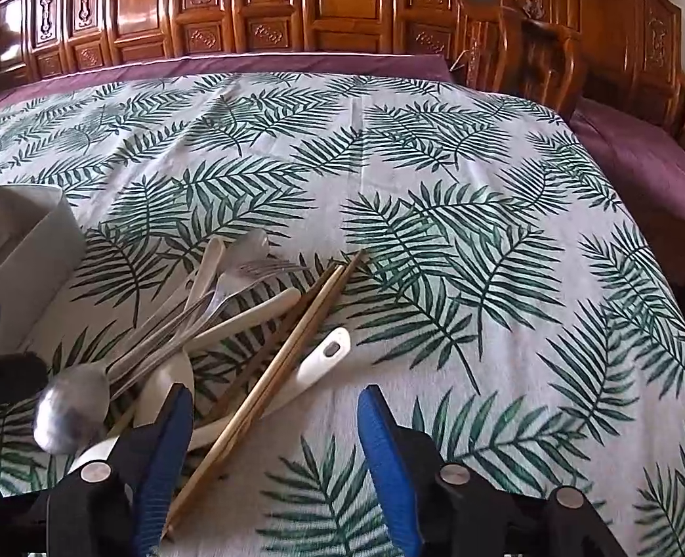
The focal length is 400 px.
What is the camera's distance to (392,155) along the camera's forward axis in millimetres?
376

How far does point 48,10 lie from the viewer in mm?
987

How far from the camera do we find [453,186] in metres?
0.343

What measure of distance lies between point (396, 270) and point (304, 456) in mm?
136

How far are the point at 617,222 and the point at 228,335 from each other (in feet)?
1.219

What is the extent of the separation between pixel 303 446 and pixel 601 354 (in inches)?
7.80

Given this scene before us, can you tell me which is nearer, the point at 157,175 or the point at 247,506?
the point at 247,506

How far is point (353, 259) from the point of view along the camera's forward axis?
0.266 m

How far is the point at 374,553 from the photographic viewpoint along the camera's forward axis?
14.4 cm

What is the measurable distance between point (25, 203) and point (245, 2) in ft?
3.529

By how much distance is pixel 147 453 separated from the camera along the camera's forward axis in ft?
0.262

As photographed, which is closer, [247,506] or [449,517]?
[449,517]

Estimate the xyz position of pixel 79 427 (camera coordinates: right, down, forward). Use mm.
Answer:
(-120, 70, 150)

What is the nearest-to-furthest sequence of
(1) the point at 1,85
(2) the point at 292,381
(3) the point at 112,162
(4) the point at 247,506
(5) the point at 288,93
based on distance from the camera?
(4) the point at 247,506 → (2) the point at 292,381 → (3) the point at 112,162 → (5) the point at 288,93 → (1) the point at 1,85

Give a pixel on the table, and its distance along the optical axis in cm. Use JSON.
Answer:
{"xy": [506, 260], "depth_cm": 28.0}

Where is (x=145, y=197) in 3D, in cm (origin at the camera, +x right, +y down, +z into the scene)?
(-16.8, -7.2, 31.5)

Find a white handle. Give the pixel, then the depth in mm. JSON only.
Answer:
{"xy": [311, 361], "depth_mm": 203}

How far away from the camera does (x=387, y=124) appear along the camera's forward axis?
42.7 cm

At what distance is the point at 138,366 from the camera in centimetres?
18.7

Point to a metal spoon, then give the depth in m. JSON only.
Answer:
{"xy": [71, 406], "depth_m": 0.150}

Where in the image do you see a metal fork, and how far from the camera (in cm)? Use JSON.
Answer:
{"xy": [241, 272], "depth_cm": 25.2}
